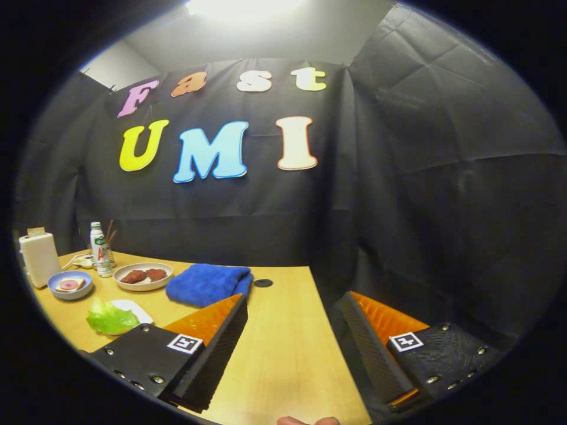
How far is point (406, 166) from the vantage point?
18.20 inches

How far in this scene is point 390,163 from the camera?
497 millimetres

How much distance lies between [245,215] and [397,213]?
0.450m

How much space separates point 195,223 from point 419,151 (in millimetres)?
740

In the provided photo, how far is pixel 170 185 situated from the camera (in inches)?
22.85

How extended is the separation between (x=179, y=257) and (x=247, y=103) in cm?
66.9

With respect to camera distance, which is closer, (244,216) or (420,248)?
(420,248)

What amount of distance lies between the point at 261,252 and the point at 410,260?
1.442ft

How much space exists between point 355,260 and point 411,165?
39.5 cm

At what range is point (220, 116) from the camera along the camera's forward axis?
1.892 feet

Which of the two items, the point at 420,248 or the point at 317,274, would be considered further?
the point at 317,274

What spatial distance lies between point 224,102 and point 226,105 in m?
0.027

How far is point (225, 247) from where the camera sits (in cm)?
57.6

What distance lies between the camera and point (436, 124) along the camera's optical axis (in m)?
0.346

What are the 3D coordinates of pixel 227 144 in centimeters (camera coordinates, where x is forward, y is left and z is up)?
(57.4, 19.0, 25.5)

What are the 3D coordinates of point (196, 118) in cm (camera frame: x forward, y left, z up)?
(58.0, 33.9, 40.8)

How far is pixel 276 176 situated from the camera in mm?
575

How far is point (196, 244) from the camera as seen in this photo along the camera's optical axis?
578 millimetres

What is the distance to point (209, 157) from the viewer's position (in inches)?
22.60

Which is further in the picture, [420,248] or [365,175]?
[365,175]

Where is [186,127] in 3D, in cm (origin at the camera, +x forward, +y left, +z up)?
(58.1, 37.3, 36.8)
